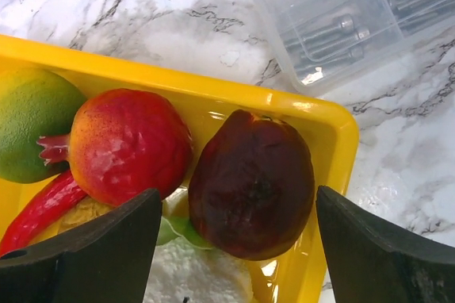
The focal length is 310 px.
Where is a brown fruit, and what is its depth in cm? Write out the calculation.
Location: (252, 187)
Endpoints: (231, 254), (275, 120)
Span in the image = sqrt((275 - 231)**2 + (254 - 120)**2) = 141 px
Actual span ~ 7.8 cm
Depth = focal length * actual span / span in the image = 310 * 7.8 / 141 = 17.1 cm
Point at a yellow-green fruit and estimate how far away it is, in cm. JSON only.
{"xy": [37, 104], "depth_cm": 17.8}
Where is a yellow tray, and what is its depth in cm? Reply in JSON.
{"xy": [333, 136], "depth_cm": 16.6}
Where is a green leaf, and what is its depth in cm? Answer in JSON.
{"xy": [174, 227], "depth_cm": 17.6}
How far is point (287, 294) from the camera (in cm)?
18.7
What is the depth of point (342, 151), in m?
0.17
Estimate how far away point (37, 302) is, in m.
0.06
